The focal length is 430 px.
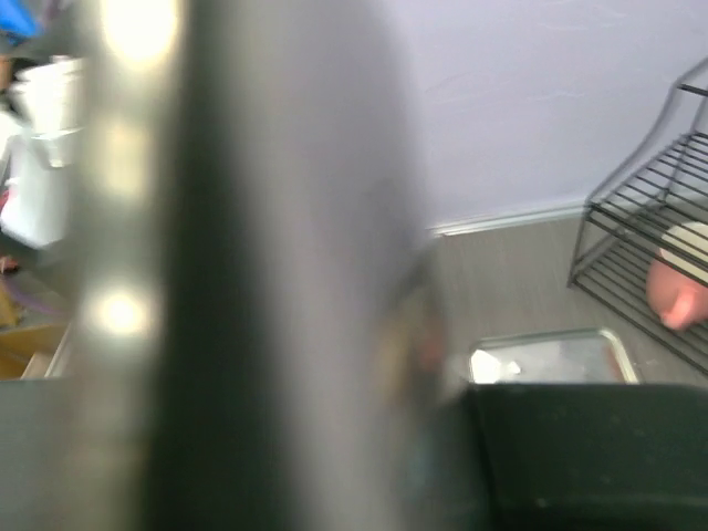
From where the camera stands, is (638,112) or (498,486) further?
(638,112)

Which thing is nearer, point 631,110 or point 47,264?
point 47,264

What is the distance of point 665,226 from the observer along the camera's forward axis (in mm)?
603

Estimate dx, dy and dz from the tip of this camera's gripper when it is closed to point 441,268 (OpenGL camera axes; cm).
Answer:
(13.5, 1.3, -51.9)

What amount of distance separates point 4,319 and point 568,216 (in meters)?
2.392

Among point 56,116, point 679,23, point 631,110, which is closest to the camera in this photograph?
point 56,116

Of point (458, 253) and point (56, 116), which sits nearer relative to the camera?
point (56, 116)

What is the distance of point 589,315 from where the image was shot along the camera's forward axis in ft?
1.843

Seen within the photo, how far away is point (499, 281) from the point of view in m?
0.628

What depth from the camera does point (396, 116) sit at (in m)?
0.610

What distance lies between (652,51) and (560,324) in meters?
0.357

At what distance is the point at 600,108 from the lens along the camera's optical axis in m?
0.593

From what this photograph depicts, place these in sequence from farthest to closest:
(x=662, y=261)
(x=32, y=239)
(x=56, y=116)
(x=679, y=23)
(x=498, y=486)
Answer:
(x=679, y=23)
(x=662, y=261)
(x=32, y=239)
(x=56, y=116)
(x=498, y=486)

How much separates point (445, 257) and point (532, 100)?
253 millimetres

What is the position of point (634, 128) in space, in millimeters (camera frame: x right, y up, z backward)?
(399, 195, -614)

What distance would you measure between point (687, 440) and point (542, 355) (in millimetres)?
565

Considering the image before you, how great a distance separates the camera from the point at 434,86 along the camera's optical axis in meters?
0.575

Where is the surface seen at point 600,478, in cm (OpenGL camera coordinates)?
(1.7, -1.5, -3.0)

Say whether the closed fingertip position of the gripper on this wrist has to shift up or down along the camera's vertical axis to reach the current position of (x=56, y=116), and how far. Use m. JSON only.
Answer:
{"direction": "up", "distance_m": 0.099}

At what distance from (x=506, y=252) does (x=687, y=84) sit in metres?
0.314

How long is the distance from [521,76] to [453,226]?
0.838ft

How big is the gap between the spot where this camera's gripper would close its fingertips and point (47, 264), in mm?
377

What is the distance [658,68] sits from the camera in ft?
1.787

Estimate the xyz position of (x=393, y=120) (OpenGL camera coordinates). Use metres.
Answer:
(0.053, 0.204, -0.610)

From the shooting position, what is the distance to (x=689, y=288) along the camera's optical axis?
44.1cm

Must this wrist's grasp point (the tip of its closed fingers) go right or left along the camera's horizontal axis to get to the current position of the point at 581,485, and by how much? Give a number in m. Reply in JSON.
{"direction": "right", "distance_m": 0.018}

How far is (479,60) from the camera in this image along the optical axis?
0.545m
